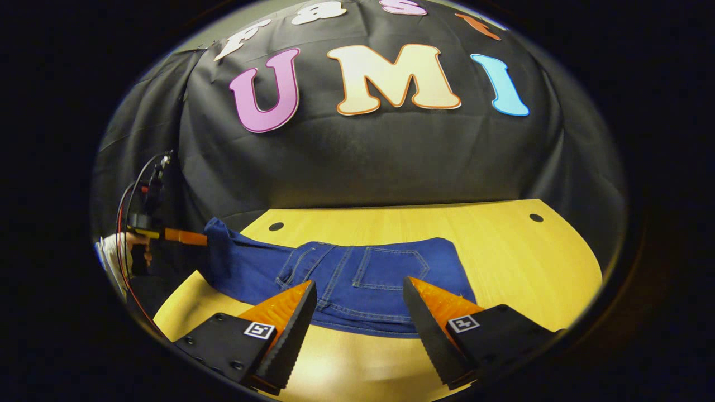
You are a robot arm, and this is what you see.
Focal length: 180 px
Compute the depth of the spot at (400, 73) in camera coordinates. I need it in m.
~0.325 meters
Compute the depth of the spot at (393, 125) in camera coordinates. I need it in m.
~0.412 meters
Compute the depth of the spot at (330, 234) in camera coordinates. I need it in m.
~0.469 meters
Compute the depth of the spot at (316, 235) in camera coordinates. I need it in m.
~0.470 meters
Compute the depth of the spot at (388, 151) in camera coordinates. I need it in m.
~0.458 meters
